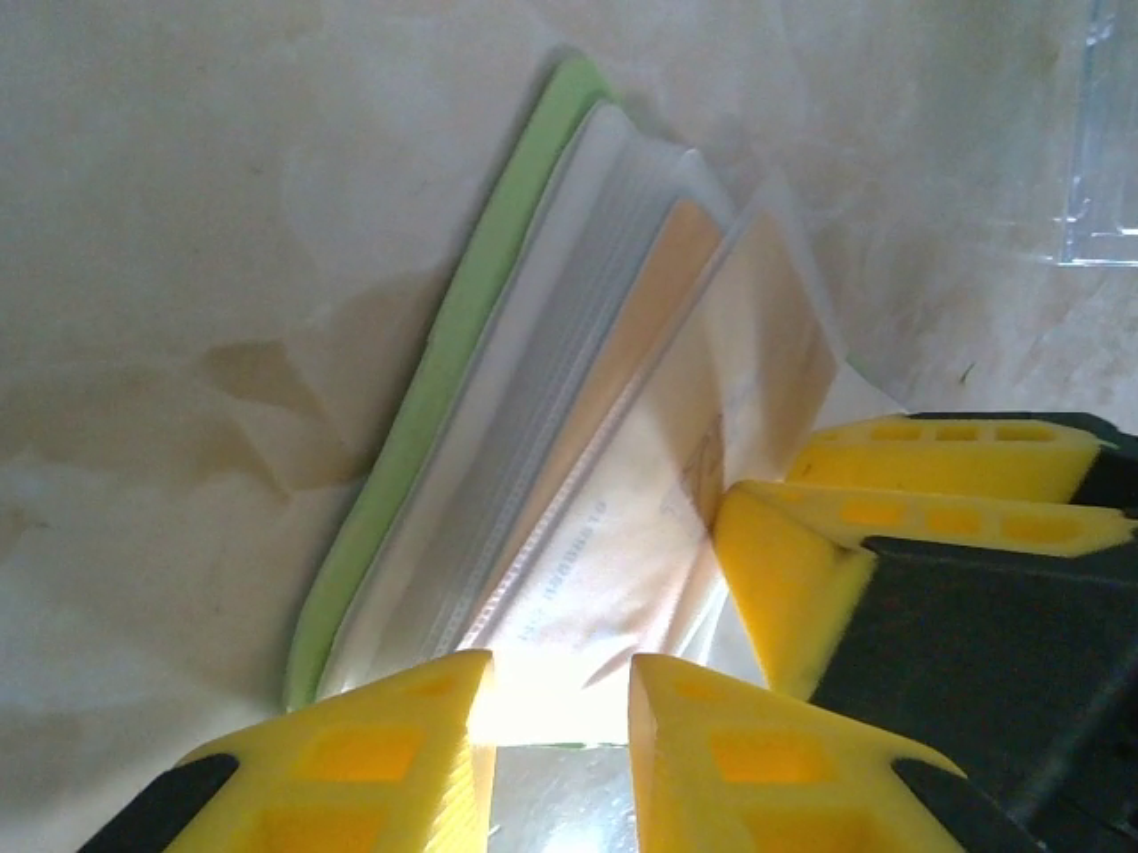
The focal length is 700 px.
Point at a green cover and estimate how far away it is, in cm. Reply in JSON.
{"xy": [575, 87], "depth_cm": 9.8}
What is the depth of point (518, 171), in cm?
9.6
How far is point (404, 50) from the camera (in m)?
0.081
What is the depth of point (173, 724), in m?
0.087
